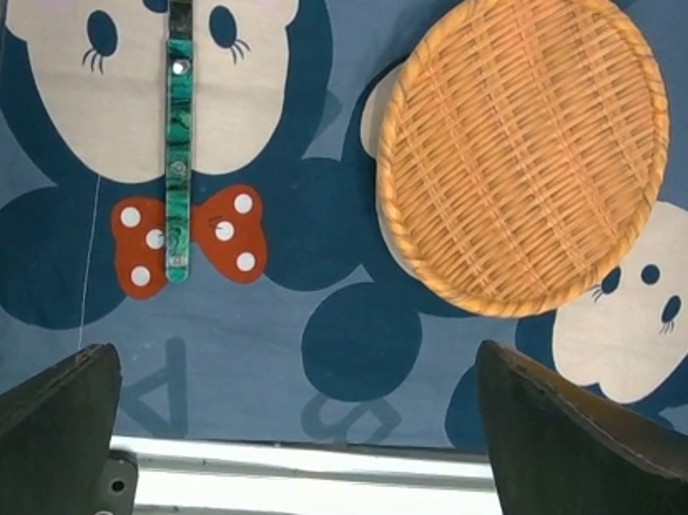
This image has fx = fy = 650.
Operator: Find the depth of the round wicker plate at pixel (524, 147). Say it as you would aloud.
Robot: Fifteen inches.
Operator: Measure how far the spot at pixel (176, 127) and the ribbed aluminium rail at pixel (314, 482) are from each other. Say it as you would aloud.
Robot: Nine inches.
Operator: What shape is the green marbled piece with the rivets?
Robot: It is a long, narrow strip with a rounded end.
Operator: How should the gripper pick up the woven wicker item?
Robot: Grip it gently by the rim
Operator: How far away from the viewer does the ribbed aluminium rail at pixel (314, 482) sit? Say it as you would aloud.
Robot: Fifteen inches.
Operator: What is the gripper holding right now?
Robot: Nothing, it's empty
